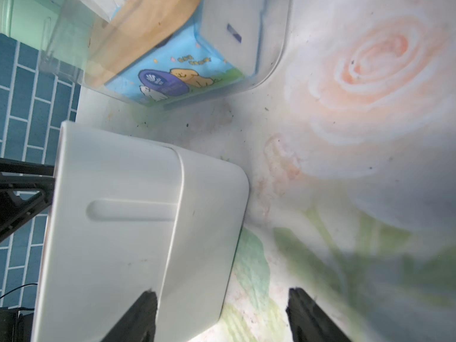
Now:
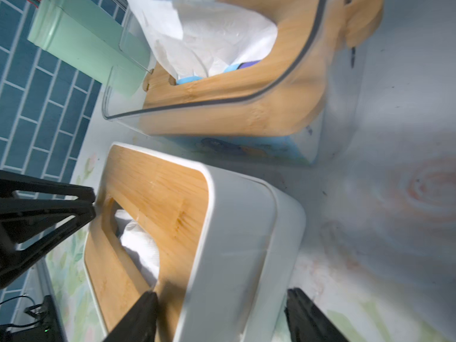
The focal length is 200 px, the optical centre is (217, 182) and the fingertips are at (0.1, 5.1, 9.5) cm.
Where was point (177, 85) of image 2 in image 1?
[107, 25]
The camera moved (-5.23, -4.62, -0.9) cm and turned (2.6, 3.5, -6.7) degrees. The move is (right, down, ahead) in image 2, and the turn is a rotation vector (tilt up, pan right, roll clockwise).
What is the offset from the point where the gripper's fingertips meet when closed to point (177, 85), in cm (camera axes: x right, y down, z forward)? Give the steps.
Match in image 1: (107, 25)
Lens distortion: small
Corrected for the turn = (107, 25) rotated by (-2.6, -3.5, 6.7) degrees = (114, 22)
Shift in x = 114 − 177 = -63 px
Pixels from centre = 114 − 217 = -103 px
Depth = (focal length × move right − pixels from centre × move ahead) ÷ shift = (200 × (-5.23) − (-103) × (-0.9)) ÷ (-63) = (-1046 − 92.7) ÷ (-63) = -1138.7 ÷ (-63) = 18.1 cm
Right of the camera ≈ -3.6 cm
Down from the camera ≈ -8.2 cm
From the fingertips = (right, down, depth) − fingertips = (-3.6, -8.2, 18.1) − (0.1, 5.1, 9.5) = (-3.7, -13.3, 8.6) cm
Would closing now pinch that exact spot? no
